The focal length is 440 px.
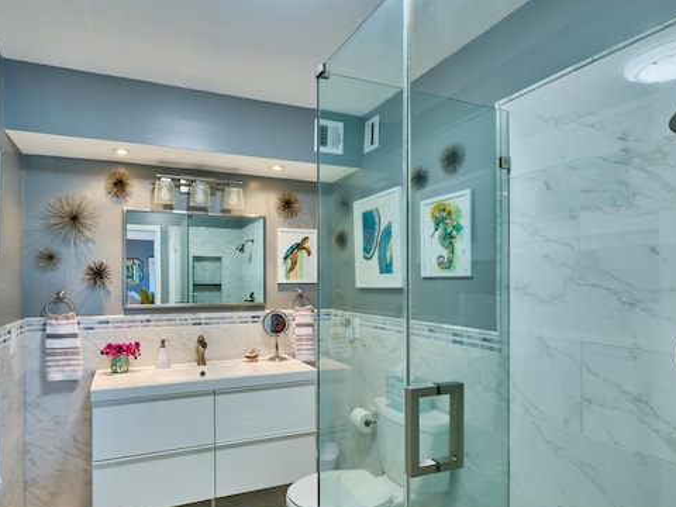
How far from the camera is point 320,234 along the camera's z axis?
1806 millimetres

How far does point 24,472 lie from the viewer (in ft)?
7.70

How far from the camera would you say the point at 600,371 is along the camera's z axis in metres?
1.22

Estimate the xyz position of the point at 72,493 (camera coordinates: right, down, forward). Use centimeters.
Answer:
(-152, 137, 244)

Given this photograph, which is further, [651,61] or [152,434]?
[152,434]

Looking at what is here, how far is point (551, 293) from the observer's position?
137cm

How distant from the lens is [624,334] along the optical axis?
1155 mm

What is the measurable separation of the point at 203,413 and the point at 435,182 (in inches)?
67.7

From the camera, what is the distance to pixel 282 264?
3.05 metres

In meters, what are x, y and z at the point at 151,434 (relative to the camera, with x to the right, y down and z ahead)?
(-0.95, 0.92, 2.19)

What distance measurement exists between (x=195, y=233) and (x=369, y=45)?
170cm

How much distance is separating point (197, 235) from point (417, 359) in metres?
1.91

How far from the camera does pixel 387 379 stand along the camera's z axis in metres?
1.45

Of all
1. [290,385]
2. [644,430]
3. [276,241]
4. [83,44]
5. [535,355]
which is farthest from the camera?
[276,241]

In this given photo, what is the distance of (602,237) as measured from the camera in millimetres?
1215

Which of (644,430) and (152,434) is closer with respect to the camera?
(644,430)

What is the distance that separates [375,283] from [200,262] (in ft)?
5.32

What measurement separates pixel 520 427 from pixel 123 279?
2.26 m

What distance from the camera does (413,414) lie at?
1.26 meters

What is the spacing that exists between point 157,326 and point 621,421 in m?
2.41

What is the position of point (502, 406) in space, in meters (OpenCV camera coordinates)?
(0.56, 0.53, 1.50)

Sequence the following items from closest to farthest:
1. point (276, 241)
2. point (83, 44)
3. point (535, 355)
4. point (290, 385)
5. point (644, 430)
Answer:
point (644, 430) → point (535, 355) → point (83, 44) → point (290, 385) → point (276, 241)

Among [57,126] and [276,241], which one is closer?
[57,126]
